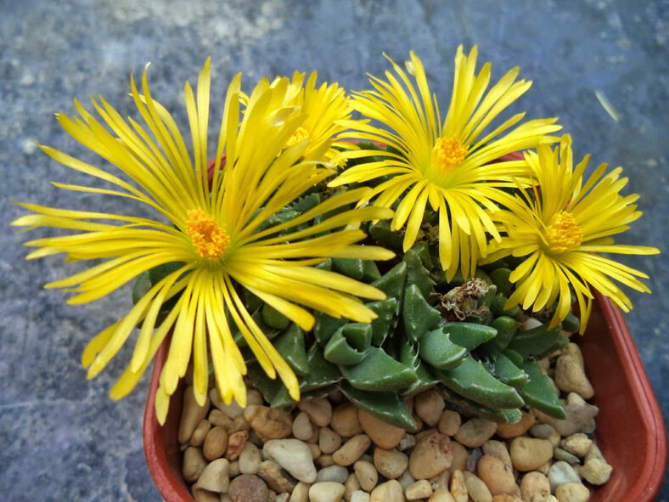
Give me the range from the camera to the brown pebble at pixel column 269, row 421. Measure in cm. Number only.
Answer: 14.6
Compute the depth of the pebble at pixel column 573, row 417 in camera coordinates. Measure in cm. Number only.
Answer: 15.3
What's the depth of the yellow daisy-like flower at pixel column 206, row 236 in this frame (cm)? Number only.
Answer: 13.4
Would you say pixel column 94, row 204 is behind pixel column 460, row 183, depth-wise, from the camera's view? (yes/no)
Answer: Yes.
